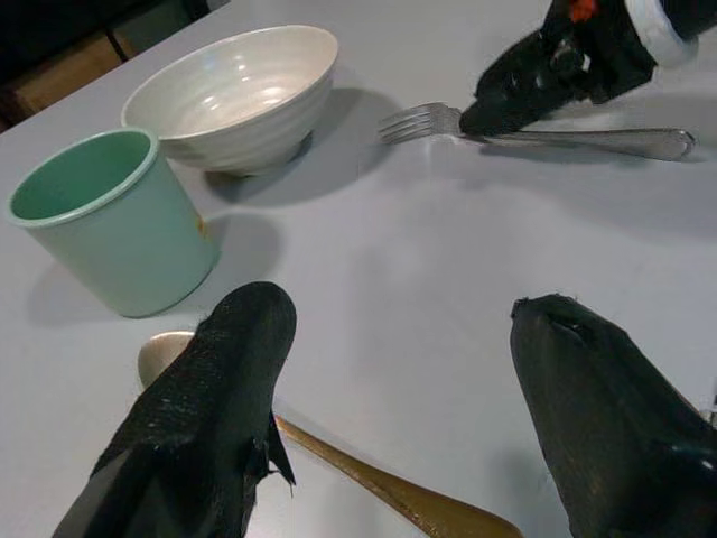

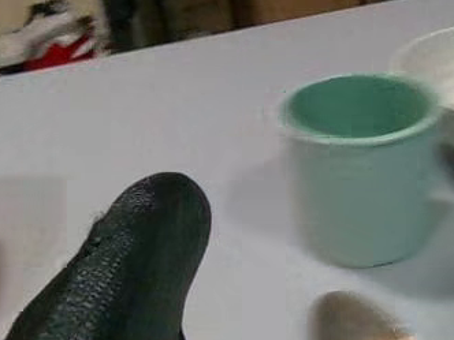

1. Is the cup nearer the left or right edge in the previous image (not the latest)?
Left
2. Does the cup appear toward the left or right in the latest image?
Right
